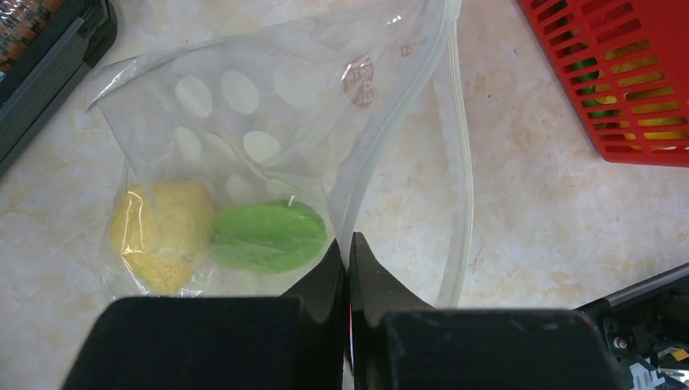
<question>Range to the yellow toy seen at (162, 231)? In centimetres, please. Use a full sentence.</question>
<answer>The yellow toy seen at (162, 231) is at a depth of 27.3 centimetres.</answer>
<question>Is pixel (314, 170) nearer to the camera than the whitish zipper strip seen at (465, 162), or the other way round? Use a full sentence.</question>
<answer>In the depth comparison of the whitish zipper strip seen at (465, 162) and pixel (314, 170), the closer one is pixel (314, 170).</answer>
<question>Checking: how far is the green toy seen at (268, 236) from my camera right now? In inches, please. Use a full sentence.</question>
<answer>The green toy seen at (268, 236) appears at a camera distance of 11.2 inches.</answer>
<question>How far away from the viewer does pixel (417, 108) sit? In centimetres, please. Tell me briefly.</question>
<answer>The depth of pixel (417, 108) is 35.6 centimetres.</answer>
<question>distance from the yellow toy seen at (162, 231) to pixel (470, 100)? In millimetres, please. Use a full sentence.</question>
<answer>The distance separating the yellow toy seen at (162, 231) and pixel (470, 100) is roughly 317 millimetres.</answer>
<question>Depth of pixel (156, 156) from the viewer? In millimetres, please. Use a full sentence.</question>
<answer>From the viewpoint of this photo, pixel (156, 156) is 288 millimetres away.</answer>
